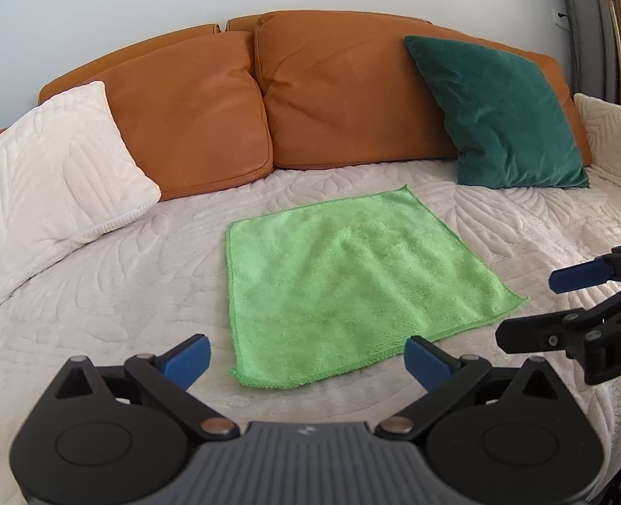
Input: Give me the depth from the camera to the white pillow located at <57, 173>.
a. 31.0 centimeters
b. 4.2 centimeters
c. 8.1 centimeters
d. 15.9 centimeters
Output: a
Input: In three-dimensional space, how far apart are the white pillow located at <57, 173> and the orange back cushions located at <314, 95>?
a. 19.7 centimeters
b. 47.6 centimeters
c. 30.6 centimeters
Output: b
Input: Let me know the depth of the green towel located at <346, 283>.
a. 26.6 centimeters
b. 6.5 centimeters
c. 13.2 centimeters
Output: a
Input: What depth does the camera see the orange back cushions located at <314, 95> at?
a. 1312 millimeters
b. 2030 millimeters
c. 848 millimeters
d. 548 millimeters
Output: d
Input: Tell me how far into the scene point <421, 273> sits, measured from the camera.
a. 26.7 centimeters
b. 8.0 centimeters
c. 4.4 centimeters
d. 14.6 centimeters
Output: a
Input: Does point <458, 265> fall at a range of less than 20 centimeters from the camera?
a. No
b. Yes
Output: a
